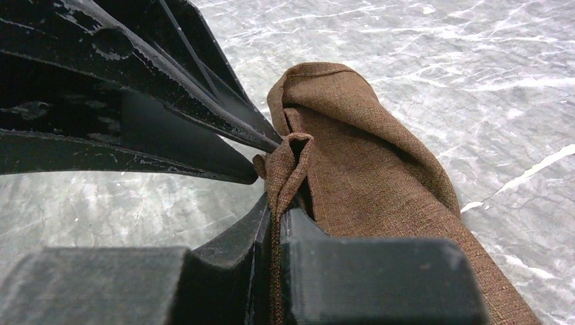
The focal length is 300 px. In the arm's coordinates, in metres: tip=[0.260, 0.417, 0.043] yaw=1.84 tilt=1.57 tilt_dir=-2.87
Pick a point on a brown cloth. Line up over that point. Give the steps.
Brown cloth: pixel (364, 172)
Where the gripper would land: (281, 198)
Error right in the image ≈ 0.044 m
Error up in the image ≈ 0.020 m
Image right, in the arm's axes = (cos(yaw), sin(yaw)) = (cos(1.84), sin(1.84)) = (-0.266, 0.964)
Image up, in the arm's axes = (-sin(yaw), cos(yaw)) = (-0.964, -0.266)
Move = error right × image right + error up × image up = 0.044 × (-0.266, 0.964) + 0.020 × (-0.964, -0.266) = (-0.031, 0.037) m
New position = tip + move = (0.260, 0.417) + (-0.031, 0.037) = (0.229, 0.454) m
Length of the move = √((-0.031)² + 0.037²) = 0.048 m
Lined up before moving (within 0.02 m)? 0.048 ≥ 0.02, so no
